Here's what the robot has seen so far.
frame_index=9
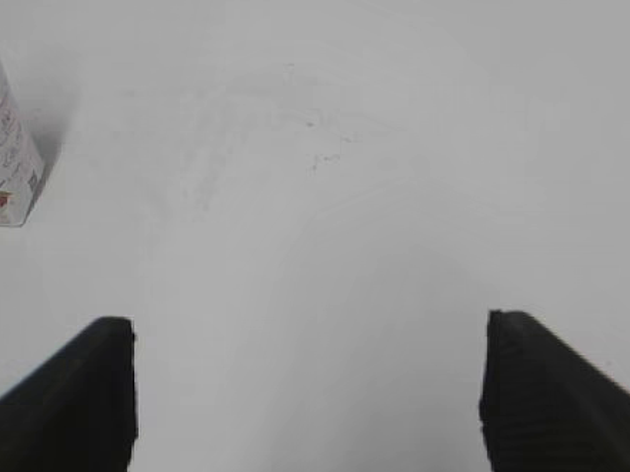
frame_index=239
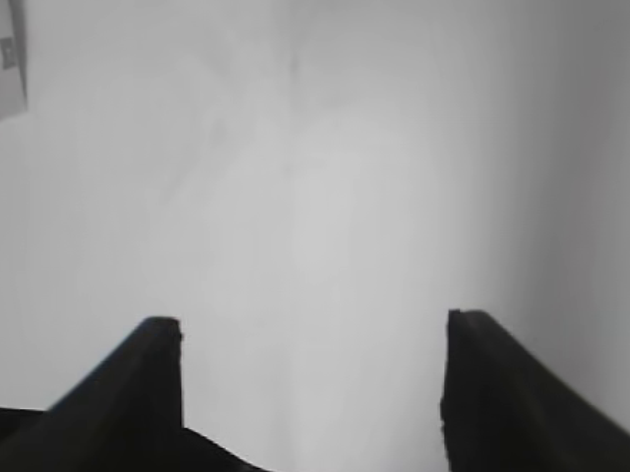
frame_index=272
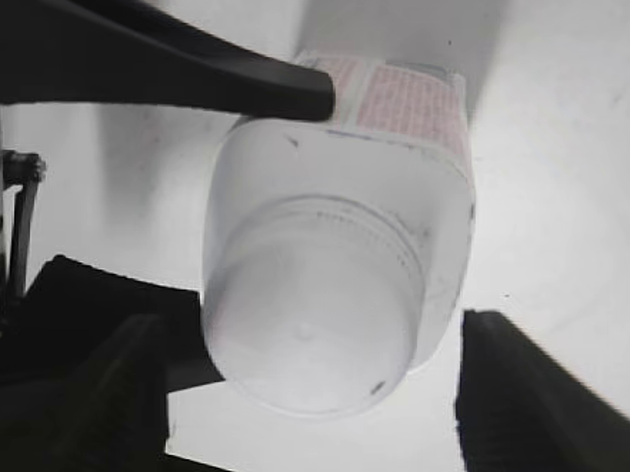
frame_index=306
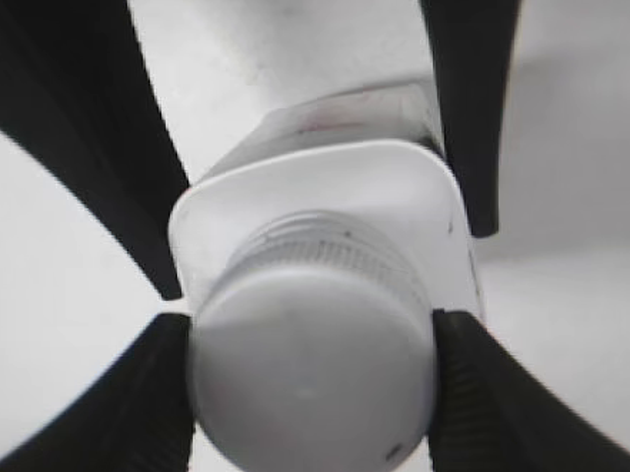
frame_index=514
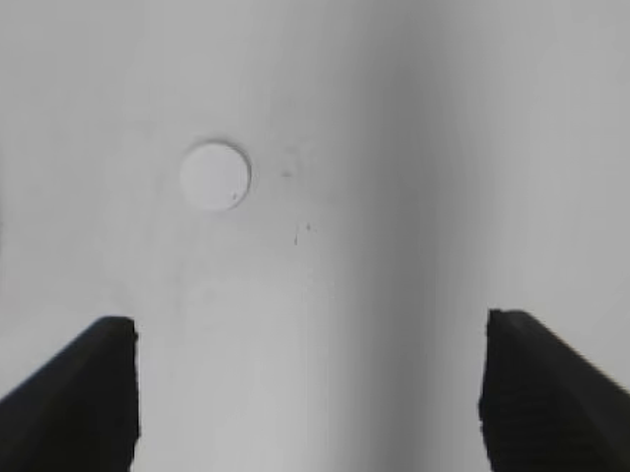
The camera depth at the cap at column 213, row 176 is 389 mm.
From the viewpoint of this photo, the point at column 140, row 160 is 390 mm away.
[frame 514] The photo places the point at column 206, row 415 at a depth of 392 mm.
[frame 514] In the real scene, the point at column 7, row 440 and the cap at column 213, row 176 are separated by 313 mm, point to point.
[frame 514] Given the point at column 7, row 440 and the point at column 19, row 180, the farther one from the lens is the point at column 19, row 180.
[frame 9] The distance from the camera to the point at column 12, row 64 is 502 mm.
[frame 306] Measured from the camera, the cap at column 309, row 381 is 101 mm away.
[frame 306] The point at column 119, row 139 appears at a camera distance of 129 mm.
